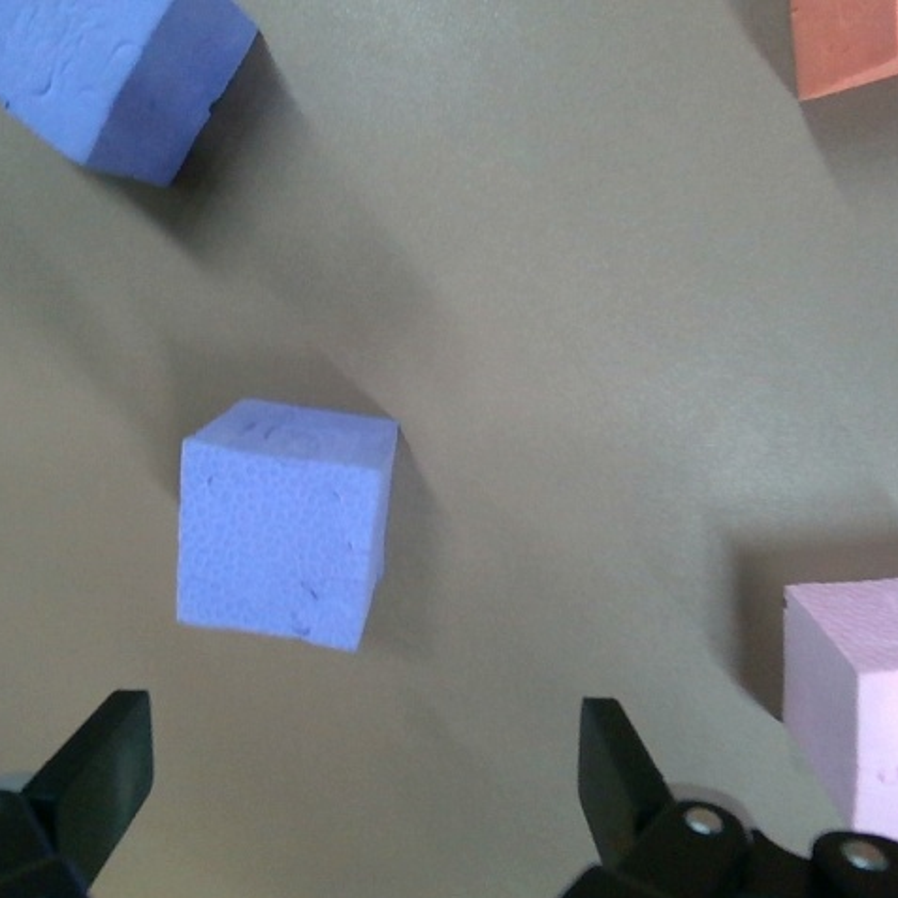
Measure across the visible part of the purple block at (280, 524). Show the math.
Physical size ≈ 8.0 cm
Endpoints: (266, 633), (296, 405)
Apparent size = √((296 - 266)² + (633 - 405)²) = 230 px
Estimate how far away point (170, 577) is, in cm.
29.5
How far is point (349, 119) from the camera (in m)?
0.239
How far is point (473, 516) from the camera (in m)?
0.274
